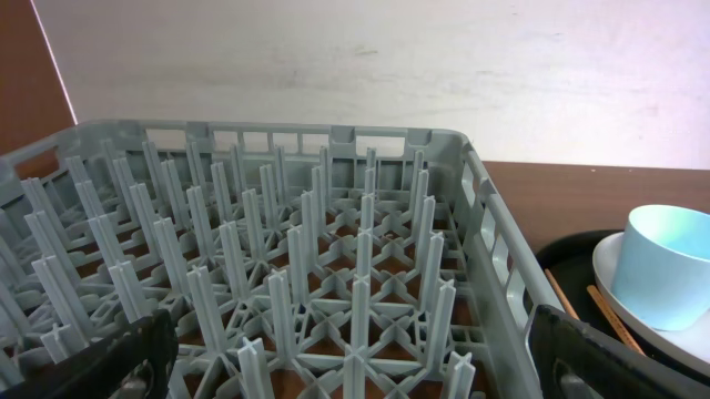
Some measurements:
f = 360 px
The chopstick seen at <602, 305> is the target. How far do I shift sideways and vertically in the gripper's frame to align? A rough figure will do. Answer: It's 22cm to the right and 15cm down in the gripper's frame.
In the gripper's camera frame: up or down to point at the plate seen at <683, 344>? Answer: Nudge it down.
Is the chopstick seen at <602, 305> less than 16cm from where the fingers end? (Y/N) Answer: N
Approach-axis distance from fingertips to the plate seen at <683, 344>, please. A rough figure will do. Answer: About 14cm.
